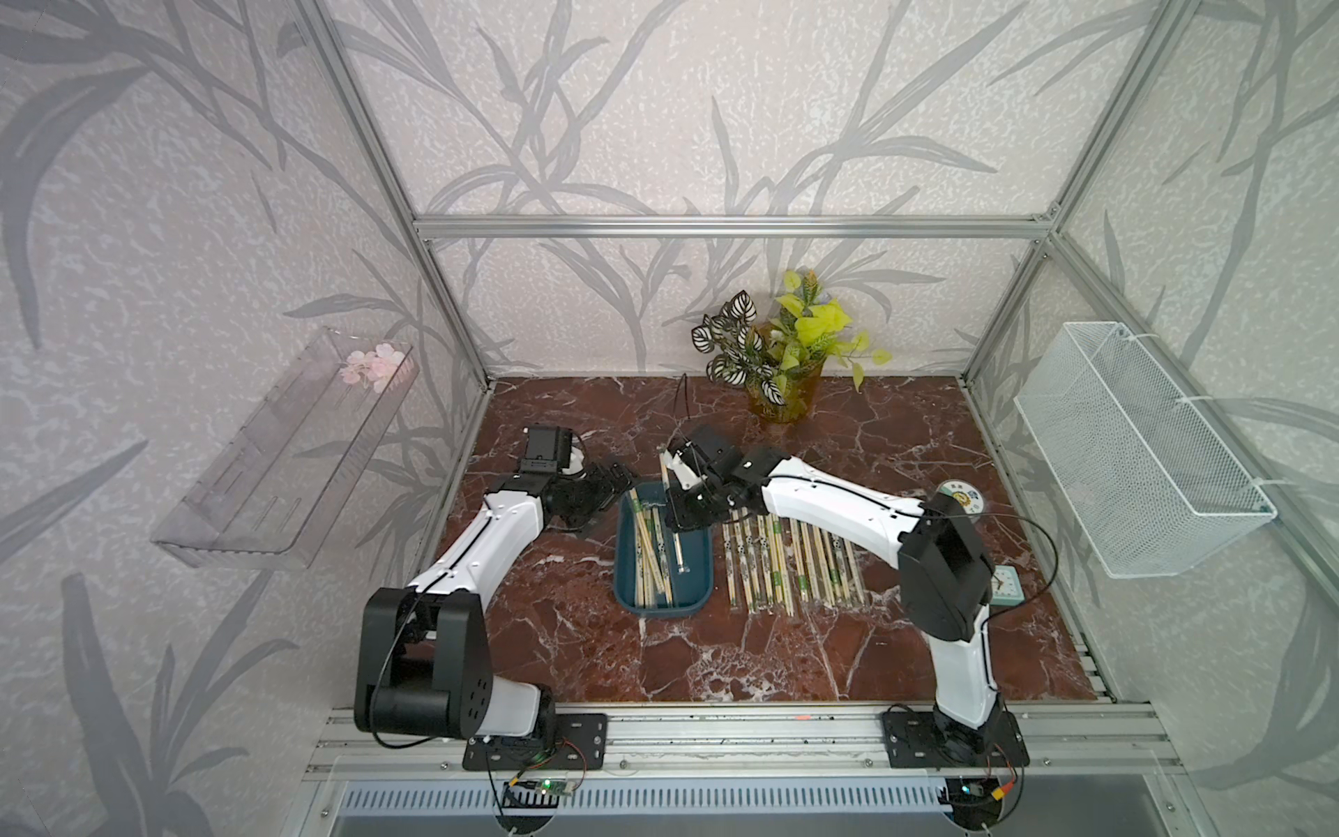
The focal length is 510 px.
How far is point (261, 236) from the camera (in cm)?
66.1
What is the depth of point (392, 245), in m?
0.932
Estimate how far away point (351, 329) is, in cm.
82.9
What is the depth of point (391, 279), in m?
0.928
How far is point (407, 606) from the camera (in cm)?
45.4
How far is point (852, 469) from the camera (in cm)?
106.8
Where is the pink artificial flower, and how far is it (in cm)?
(375, 369), 77.9 cm
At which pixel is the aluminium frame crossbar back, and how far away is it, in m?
(430, 228), 0.944 m
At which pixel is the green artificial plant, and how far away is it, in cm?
(803, 329), 97.8 cm
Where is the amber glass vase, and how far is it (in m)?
(798, 387), 1.183 m
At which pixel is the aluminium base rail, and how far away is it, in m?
(1057, 742), 0.760 m
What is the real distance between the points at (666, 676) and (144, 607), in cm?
62.6
